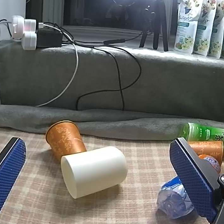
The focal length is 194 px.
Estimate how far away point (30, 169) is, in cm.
33.5
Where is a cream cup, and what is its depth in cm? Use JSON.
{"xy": [94, 171], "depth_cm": 27.1}
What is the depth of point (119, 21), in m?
1.18
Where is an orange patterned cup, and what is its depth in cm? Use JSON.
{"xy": [65, 137], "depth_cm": 34.9}
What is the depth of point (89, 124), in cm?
45.4
